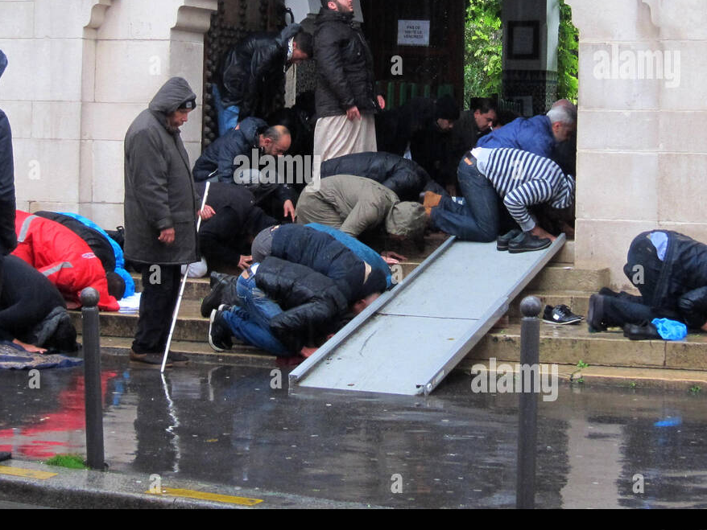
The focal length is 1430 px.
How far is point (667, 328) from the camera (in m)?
9.625
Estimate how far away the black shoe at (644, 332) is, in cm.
964.8
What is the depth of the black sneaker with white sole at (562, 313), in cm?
1029.7
